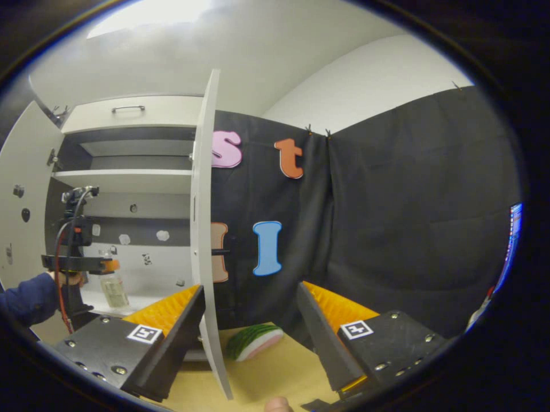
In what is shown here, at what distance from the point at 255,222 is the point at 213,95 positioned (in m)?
0.694

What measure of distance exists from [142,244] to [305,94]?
1761mm

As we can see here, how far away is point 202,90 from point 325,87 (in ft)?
3.773

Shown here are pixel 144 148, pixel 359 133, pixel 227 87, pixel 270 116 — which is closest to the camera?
pixel 144 148

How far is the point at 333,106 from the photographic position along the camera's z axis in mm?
1137

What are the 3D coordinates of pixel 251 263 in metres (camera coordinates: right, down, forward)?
(-0.106, 0.316, 0.840)

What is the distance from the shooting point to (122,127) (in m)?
0.340

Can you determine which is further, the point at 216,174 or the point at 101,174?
the point at 216,174

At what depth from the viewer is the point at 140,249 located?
1.848ft

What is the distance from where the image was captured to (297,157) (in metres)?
0.994

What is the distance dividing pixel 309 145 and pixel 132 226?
41.08 inches

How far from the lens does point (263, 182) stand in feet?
2.918

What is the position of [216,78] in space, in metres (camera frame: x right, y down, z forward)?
(-0.090, -0.253, 0.234)

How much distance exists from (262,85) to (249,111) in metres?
0.477

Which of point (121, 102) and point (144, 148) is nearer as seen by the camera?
point (121, 102)

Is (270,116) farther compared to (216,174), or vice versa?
(270,116)

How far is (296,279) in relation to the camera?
0.917 metres

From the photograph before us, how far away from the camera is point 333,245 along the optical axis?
0.976 m

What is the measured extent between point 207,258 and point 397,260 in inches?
32.96

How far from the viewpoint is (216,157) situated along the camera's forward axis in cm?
78.8

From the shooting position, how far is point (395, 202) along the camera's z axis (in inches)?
28.83

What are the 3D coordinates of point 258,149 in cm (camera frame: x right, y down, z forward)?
(-7.7, -33.3, 90.2)

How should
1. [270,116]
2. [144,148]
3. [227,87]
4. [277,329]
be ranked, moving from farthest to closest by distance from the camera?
[270,116]
[227,87]
[277,329]
[144,148]
